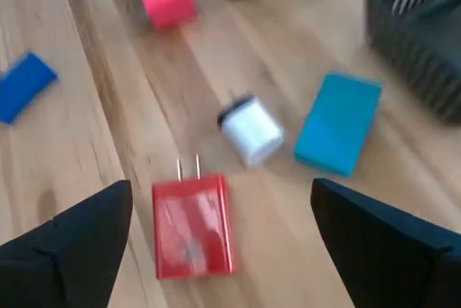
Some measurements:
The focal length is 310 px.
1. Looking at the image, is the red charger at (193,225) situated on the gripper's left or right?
I'd say left.
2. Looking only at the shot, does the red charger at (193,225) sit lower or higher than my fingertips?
The red charger at (193,225) is lower in the shot.
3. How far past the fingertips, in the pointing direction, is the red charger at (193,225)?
Looks like 5.0 cm.
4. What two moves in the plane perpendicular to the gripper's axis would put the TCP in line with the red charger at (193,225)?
Move the gripper 1.4 cm to the left and 5.2 cm down.
